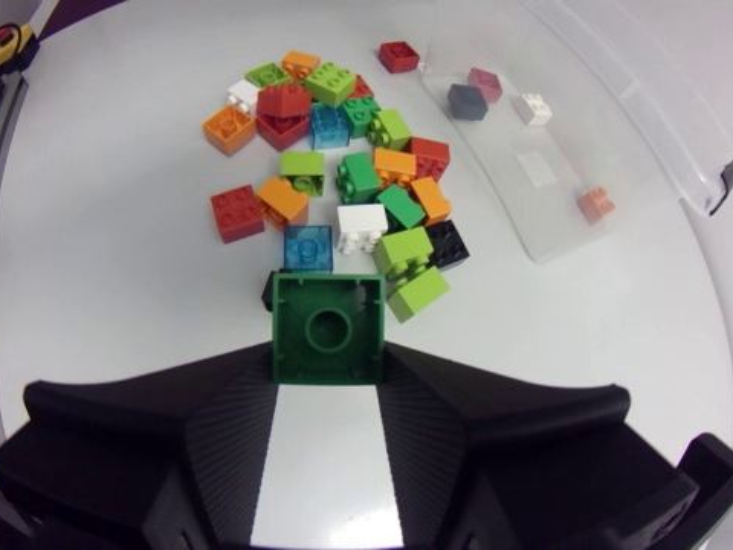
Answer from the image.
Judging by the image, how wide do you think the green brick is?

Around 3.2 cm.

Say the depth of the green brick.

Around 10.2 cm.

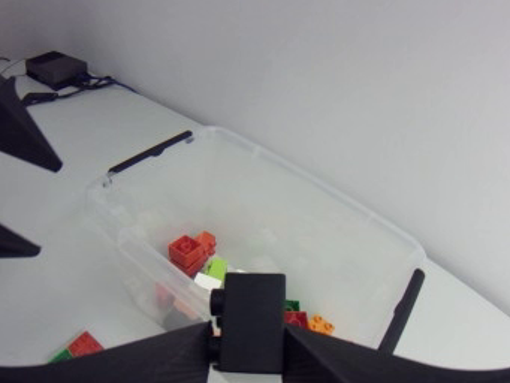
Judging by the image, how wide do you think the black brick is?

Around 2.0 cm.

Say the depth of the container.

Around 35.8 cm.

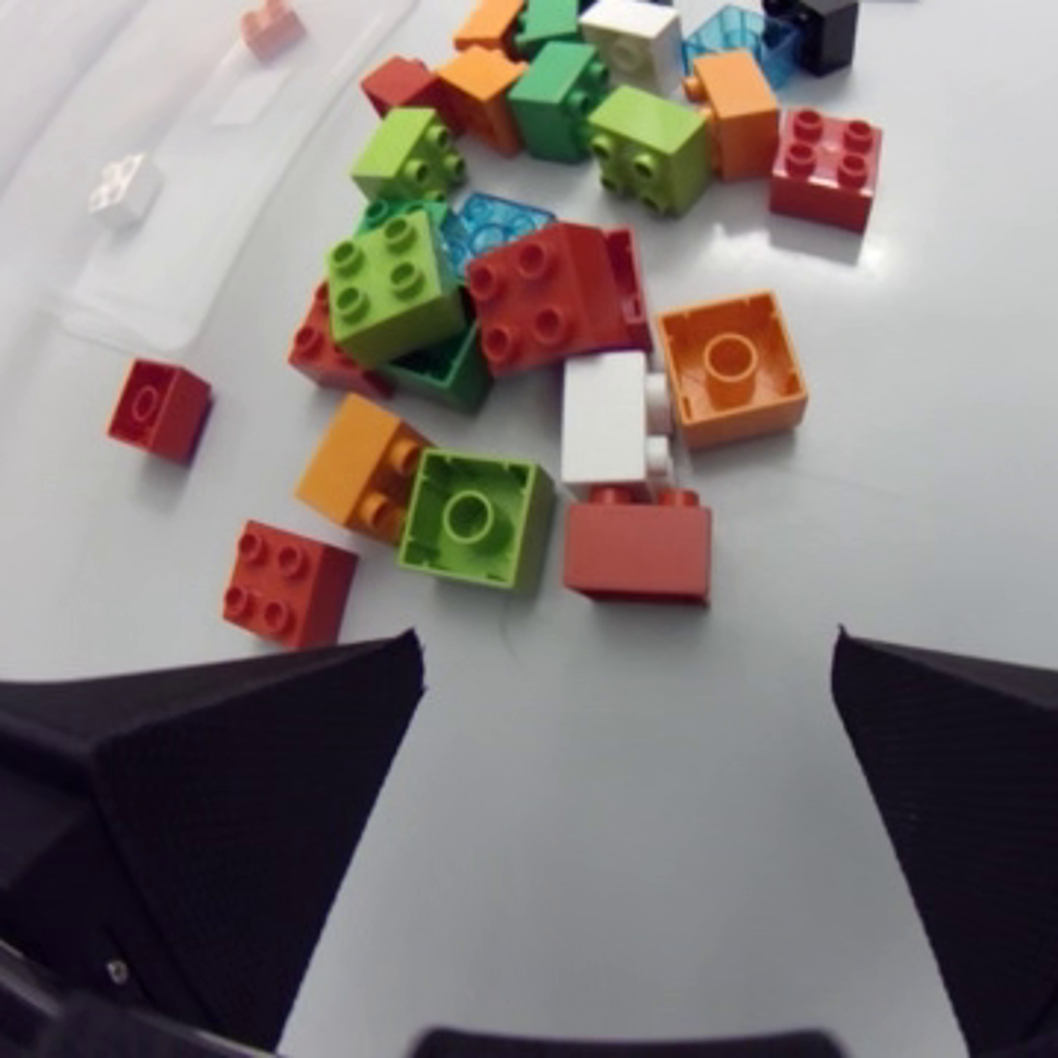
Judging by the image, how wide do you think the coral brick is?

Around 2.1 cm.

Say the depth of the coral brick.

Around 14.2 cm.

